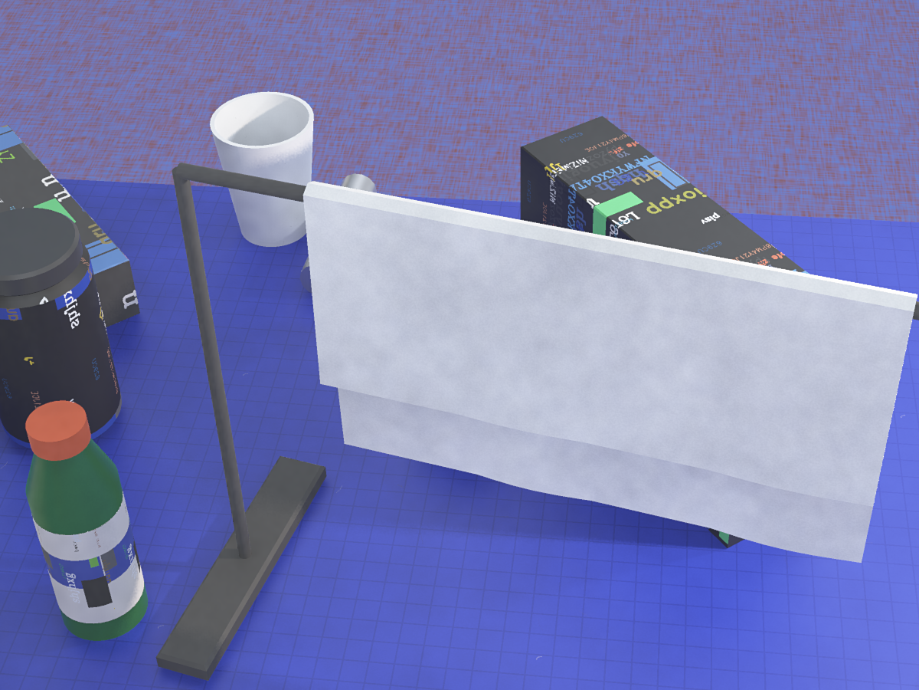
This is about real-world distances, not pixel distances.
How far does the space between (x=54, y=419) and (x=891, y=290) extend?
16.20 inches

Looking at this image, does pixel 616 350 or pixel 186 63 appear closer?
pixel 616 350

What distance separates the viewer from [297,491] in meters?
0.932

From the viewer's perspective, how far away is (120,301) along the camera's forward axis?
3.490ft

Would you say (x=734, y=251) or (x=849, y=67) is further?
(x=849, y=67)

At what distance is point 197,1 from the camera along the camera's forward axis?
2.900 metres

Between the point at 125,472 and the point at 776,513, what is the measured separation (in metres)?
0.416

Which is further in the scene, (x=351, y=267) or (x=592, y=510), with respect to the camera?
(x=592, y=510)

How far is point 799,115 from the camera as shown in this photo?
255.9 cm

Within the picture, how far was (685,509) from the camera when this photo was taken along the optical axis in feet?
2.519

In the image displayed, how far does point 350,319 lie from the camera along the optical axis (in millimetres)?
737

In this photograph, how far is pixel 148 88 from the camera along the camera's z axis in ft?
8.771

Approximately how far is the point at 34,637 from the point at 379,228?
338 millimetres

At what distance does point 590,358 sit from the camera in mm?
702

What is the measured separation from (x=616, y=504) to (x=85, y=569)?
0.280 metres

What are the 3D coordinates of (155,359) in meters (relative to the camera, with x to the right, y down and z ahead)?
(-0.201, 0.009, 1.044)

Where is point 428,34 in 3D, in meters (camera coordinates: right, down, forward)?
(-0.055, -0.546, 2.785)
